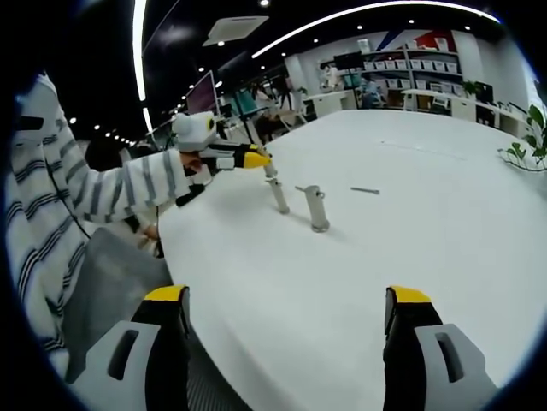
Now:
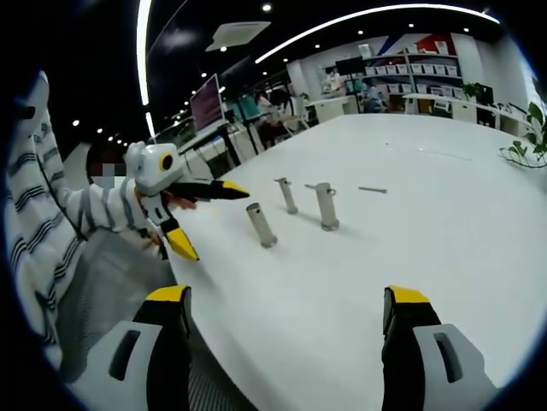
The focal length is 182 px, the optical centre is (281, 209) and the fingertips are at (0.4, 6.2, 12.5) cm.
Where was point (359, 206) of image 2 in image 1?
[352, 207]
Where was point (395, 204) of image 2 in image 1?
[388, 205]
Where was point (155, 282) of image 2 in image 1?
[152, 280]
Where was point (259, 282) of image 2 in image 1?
[251, 283]
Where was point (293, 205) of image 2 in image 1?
[285, 205]
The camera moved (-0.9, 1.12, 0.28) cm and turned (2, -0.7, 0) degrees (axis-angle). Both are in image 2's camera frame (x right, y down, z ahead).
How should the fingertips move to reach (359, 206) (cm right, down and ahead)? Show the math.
Match in image 1: (352, 207)
Lens distortion: small
With the camera's turn undone = (352, 207) rotated by (-2, 0.7, 0) degrees = (355, 213)
Disparity in y = 213 - 206 = 7 px, too small to triangulate
Depth ≈ 26.6 cm
Right of the camera ≈ 12.2 cm
Down from the camera ≈ -0.6 cm
From the fingertips = (right, down, depth) - fingertips = (12.2, -0.6, 26.6) - (0.4, 6.2, 12.5) = (11.8, -6.8, 14.1) cm
Between the fingers? no
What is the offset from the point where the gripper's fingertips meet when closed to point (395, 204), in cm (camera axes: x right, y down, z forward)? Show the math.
Match in image 1: (388, 205)
Lens distortion: too large to triangulate
Depth ≈ 24.1 cm
Right of the camera ≈ 17.4 cm
Down from the camera ≈ -0.9 cm
From the fingertips = (right, down, depth) - fingertips = (17.4, -0.9, 24.1) - (0.4, 6.2, 12.5) = (17.0, -7.1, 11.6) cm
Between the fingers? no
